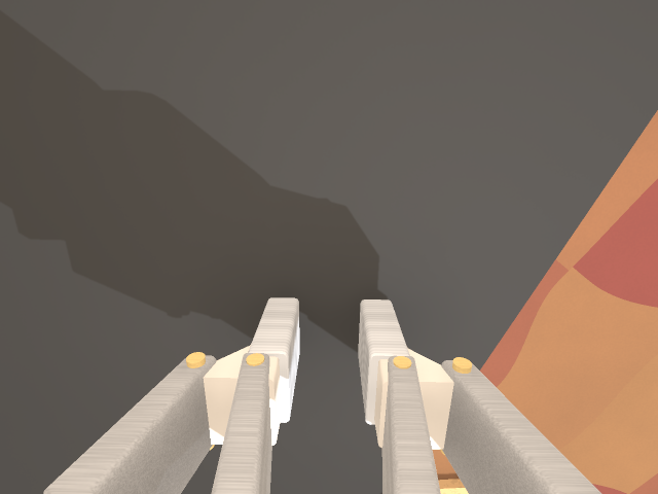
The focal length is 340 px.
| the surface at x=582, y=389 compared to the surface at x=47, y=71, nearer | surface at x=47, y=71 |
| the surface at x=385, y=44 ↔ the surface at x=282, y=90 distance (centimeters) | 3.3 |
| the surface at x=247, y=117 distance from the surface at x=253, y=226 (centimeters) | 3.5 |
| the surface at x=247, y=117 distance from viewpoint (centimeters) | 10.6 |
| the surface at x=253, y=226 camera depth (centimeters) | 11.7 |
| the surface at x=438, y=132 depth from viewpoint (centimeters) | 10.6 |
| camera-to-surface at x=282, y=90 distance (centimeters) | 10.4 |
